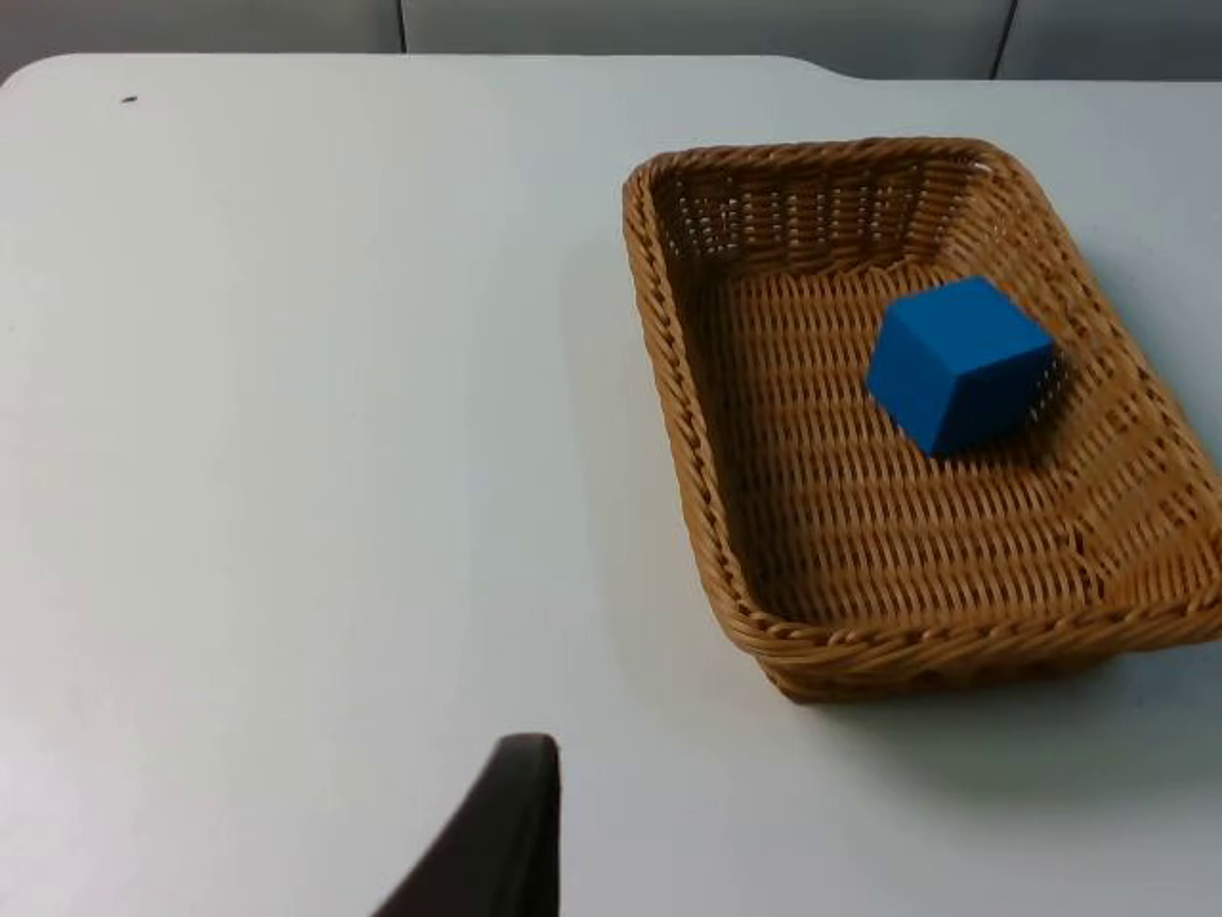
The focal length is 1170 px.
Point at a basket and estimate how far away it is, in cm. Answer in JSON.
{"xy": [669, 384], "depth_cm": 47.5}
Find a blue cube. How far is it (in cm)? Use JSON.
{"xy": [959, 363], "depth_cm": 48.5}
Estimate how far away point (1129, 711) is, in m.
0.454
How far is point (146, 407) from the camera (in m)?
0.542
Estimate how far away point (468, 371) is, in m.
0.565
